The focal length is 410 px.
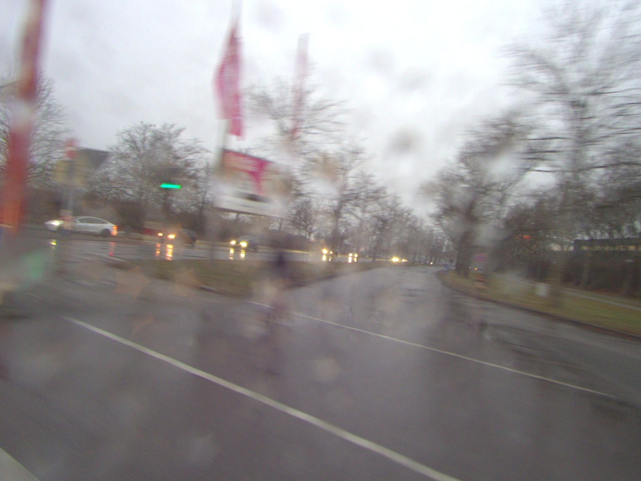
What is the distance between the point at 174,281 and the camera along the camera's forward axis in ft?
39.4

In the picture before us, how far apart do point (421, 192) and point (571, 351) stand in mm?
43548

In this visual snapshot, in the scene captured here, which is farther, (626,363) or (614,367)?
(626,363)

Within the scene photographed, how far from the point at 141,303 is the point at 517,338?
29.2 ft

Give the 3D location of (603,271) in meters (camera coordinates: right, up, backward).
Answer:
(38.76, -4.13, -55.53)

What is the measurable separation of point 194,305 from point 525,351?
7.07m

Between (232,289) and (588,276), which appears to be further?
(588,276)

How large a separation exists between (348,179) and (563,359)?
30.8 m

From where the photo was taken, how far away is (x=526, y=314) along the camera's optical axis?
56.4 feet

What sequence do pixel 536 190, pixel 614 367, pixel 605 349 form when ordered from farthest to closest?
pixel 536 190
pixel 605 349
pixel 614 367

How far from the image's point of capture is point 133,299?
871cm

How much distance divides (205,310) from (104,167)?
5.78 metres

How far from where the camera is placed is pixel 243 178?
16329 mm

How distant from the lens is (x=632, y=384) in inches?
258

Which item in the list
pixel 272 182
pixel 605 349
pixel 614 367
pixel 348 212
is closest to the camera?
pixel 614 367

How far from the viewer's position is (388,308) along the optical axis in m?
12.8

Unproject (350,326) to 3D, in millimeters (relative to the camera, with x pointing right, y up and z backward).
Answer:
(652, -1797, -8947)

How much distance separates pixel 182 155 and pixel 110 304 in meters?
37.8

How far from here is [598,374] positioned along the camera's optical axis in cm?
693

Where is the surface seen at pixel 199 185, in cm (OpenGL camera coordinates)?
(-1326, 576, -4567)

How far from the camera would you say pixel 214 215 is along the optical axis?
15.6m

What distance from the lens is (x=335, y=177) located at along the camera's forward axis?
37975 millimetres

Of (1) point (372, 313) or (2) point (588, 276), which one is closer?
(1) point (372, 313)
